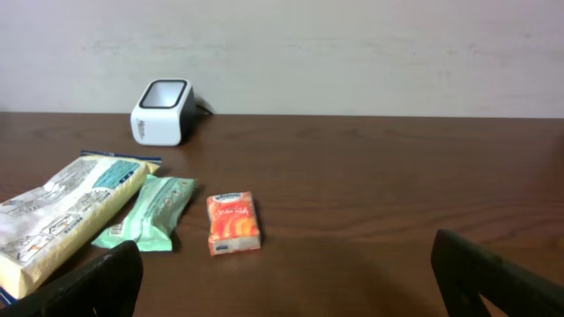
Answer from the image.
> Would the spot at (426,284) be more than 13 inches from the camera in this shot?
Nope
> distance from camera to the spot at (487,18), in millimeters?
496 millimeters
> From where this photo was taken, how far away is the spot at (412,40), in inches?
20.5 inches
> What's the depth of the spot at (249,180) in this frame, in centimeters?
41.2 centimeters
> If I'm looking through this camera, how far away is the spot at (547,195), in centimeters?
37.2 centimeters
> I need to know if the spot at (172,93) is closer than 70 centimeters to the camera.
Yep
